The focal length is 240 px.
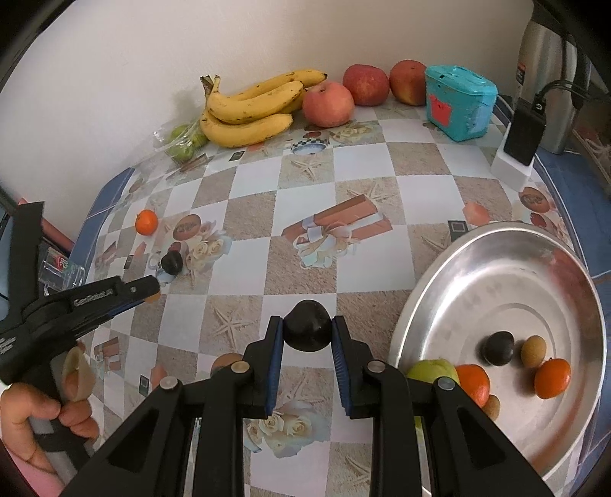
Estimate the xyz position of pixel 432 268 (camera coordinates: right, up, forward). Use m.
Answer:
(0.088, -0.004, 0.145)

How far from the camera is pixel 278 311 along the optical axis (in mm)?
199

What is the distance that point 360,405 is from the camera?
0.066 meters

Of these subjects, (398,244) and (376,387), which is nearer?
(376,387)

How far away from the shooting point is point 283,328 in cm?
11.7

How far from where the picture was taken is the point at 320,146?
273mm

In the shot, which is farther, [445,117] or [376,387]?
[445,117]

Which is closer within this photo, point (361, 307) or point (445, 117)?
point (361, 307)

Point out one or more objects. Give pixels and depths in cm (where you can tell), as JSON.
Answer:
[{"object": "dark plum", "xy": [307, 325], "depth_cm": 11.3}, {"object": "white stand", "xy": [511, 169]}, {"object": "brown fruit", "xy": [534, 350]}, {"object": "steel flask", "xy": [546, 57]}, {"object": "steel plate", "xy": [458, 268], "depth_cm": 15.0}, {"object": "teal box", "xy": [460, 101], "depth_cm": 17.3}]

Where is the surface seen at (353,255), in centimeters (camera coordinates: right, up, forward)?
(4.3, 0.6, 20.1)

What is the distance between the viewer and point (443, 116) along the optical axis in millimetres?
213

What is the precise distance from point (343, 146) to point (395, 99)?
0.531ft

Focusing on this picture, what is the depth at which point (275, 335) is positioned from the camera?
0.102 metres

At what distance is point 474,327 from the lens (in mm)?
144

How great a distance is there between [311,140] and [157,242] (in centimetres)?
26.3

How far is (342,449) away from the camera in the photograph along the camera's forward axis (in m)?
0.135

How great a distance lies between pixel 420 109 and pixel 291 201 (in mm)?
256
